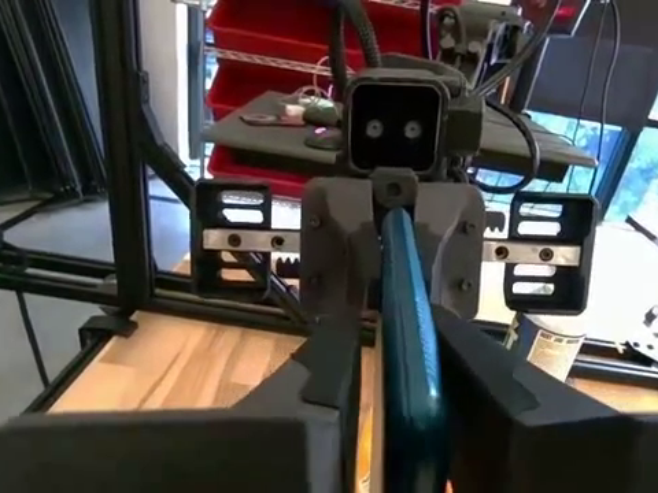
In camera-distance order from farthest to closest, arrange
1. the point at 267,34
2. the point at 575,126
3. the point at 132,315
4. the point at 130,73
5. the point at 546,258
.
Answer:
1. the point at 575,126
2. the point at 267,34
3. the point at 132,315
4. the point at 130,73
5. the point at 546,258

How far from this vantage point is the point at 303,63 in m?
2.141

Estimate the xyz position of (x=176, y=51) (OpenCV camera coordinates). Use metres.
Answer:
(-0.873, -1.124, 2.614)

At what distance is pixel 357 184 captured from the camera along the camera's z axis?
0.605 ft

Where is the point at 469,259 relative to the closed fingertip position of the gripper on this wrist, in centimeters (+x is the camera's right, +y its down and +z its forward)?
(4.1, -1.3, 7.3)

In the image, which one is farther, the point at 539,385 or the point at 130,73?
the point at 130,73

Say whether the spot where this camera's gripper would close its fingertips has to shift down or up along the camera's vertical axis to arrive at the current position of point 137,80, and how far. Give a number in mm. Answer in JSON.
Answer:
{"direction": "up", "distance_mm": 189}

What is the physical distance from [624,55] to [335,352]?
3.844m

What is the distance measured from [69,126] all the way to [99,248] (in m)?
0.734

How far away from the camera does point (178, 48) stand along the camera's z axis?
2.604 meters

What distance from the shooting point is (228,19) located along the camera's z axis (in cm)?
217.4

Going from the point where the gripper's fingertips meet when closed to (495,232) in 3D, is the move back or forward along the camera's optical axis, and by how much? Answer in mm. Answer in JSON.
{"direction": "forward", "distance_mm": 98}

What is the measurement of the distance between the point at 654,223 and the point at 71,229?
2592mm

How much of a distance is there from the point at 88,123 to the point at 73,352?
2.275m

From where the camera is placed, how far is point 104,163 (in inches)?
19.78

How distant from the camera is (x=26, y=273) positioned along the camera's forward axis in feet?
2.019

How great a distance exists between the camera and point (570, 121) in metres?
3.221

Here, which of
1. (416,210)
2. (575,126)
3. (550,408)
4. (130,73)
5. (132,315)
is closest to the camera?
(550,408)

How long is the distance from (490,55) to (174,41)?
8.614ft

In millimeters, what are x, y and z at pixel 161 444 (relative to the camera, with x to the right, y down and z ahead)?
(-13, 16, 37)

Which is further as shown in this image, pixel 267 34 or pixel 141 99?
pixel 267 34

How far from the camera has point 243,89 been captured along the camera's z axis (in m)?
2.180

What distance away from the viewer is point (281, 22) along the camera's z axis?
2.189 m

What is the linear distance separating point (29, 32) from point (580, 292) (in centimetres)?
276.1

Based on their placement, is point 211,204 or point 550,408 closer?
point 550,408

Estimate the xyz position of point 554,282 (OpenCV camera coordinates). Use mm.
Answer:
(106, 17, 202)

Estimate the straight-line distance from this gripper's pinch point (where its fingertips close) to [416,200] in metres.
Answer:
0.081
